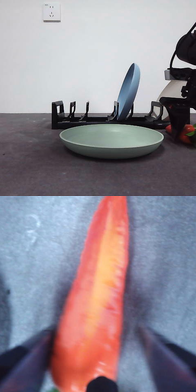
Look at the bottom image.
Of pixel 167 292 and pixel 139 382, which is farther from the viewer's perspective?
pixel 167 292

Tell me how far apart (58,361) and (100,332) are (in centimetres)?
2.7

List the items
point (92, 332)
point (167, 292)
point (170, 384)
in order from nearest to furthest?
point (170, 384)
point (92, 332)
point (167, 292)

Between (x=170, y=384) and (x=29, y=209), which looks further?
(x=29, y=209)

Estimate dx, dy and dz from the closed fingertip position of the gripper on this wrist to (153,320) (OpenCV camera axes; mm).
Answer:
(41, -6, 2)

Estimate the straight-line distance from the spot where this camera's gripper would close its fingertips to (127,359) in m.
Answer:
0.030

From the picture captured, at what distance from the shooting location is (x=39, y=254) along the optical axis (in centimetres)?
14.1

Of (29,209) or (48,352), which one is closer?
(48,352)

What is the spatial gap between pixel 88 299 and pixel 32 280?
2.39 inches

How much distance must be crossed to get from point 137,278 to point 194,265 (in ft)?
0.141

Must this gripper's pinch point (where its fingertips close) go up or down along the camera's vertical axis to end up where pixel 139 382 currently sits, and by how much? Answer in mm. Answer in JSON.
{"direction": "down", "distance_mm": 23}

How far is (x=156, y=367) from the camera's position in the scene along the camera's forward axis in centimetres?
8.1

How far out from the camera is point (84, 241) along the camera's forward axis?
14.0 centimetres

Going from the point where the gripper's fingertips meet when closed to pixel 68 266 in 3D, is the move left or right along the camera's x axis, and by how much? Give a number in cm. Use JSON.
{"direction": "left", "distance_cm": 2.3}

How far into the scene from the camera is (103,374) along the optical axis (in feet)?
0.319

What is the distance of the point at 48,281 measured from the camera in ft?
0.458

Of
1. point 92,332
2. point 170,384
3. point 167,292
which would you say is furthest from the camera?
point 167,292

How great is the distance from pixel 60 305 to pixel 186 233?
108 millimetres

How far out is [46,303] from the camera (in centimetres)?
13.9

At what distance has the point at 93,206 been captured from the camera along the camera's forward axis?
0.459 ft

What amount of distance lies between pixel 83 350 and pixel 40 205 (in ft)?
0.372

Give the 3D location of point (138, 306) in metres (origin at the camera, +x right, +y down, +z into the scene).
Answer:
(0.030, 0.009, 0.136)

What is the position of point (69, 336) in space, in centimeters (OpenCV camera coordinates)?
(-1.5, 2.3, 9.9)

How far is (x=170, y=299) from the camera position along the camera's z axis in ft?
0.445

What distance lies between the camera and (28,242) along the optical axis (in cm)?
14.1

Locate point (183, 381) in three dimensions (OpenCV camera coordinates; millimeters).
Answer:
(30, 30, 64)

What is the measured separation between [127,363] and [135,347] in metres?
0.036
